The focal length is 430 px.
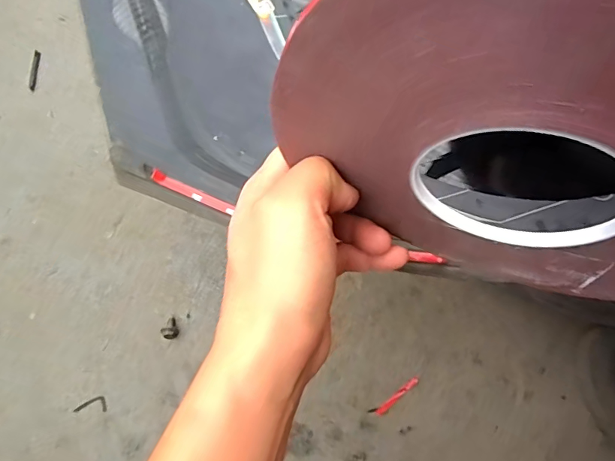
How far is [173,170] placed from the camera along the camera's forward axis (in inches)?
10.21

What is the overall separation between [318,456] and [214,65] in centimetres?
40.4

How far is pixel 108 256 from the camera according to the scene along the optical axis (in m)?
0.528

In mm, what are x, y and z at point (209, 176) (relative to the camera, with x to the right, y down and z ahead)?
(-60, -33, 265)

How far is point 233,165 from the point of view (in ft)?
0.891

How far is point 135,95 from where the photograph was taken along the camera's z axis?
0.271 metres

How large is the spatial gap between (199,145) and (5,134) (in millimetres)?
452

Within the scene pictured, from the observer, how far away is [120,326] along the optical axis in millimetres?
506

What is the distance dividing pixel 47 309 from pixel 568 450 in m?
0.609

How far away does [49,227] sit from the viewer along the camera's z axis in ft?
1.767

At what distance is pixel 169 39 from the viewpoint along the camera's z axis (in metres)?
0.295

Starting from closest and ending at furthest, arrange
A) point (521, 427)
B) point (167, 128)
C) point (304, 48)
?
point (304, 48)
point (167, 128)
point (521, 427)

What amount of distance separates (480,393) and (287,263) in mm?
407

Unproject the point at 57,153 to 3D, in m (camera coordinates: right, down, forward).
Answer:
(-0.326, -0.101, 0.564)

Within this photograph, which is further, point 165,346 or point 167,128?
point 165,346

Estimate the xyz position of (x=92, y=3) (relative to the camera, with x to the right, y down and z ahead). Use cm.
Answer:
(-14.2, -15.0, 28.5)

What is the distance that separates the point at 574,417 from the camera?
47.3 centimetres

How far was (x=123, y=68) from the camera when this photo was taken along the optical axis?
275 millimetres

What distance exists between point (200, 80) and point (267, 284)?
18.1 centimetres

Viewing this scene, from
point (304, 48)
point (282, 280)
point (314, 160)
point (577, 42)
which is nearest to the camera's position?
point (577, 42)

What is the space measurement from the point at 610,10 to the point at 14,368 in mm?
599

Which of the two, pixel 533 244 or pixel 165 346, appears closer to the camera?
pixel 533 244

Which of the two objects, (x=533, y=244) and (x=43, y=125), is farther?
(x=43, y=125)
